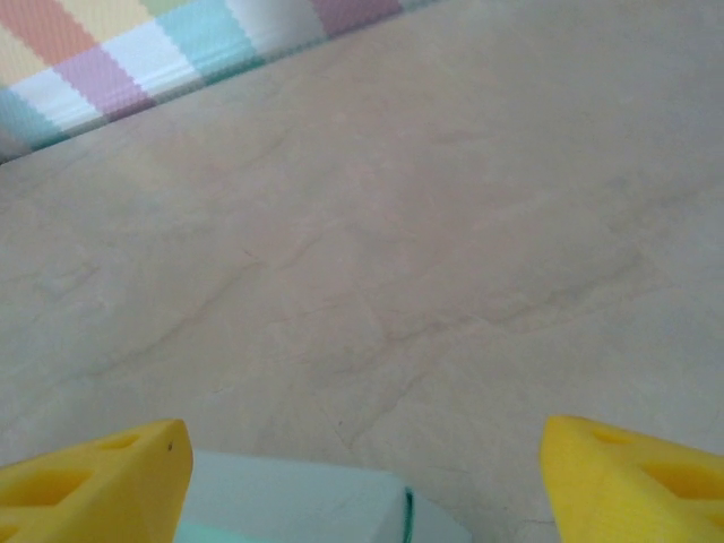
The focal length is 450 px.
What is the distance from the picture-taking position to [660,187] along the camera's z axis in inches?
10.34

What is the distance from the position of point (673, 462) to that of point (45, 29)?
68.3 cm

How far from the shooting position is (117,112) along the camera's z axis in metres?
0.614

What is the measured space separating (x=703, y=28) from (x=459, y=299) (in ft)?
0.818

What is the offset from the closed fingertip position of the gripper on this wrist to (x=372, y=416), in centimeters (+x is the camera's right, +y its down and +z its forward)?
(0.8, 5.2, 17.6)

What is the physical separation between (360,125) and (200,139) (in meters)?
0.198

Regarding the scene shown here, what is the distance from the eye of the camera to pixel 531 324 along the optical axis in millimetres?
257

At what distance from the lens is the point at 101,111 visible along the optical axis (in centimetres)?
61.5

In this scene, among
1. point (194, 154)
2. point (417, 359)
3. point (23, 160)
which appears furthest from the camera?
point (23, 160)

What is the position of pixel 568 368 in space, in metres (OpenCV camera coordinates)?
(0.114, 0.051, 0.238)

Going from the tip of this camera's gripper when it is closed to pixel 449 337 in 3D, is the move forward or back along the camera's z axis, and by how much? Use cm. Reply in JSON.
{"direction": "forward", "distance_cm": 18.0}

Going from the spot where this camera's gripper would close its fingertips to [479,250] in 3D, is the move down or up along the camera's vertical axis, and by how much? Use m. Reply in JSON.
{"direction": "up", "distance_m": 0.050}

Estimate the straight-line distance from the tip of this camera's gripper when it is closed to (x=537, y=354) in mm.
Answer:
185

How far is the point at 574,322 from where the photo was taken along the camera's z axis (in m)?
0.248

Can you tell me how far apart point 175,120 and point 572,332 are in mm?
489

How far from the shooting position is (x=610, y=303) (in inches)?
9.62

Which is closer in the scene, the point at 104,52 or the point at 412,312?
the point at 412,312

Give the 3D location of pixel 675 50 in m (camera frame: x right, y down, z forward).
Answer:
(0.217, -0.152, 0.300)

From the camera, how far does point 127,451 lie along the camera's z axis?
76 millimetres

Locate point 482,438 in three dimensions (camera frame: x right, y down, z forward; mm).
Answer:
(68, 89, 239)

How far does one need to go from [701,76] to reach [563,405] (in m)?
0.233

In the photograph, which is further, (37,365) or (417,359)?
(37,365)

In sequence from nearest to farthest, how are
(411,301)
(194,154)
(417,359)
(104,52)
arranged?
(417,359) → (411,301) → (194,154) → (104,52)

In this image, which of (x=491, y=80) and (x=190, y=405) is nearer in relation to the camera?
(x=190, y=405)

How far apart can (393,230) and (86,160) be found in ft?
1.534

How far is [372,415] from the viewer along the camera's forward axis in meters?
0.269

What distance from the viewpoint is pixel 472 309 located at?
0.275 m
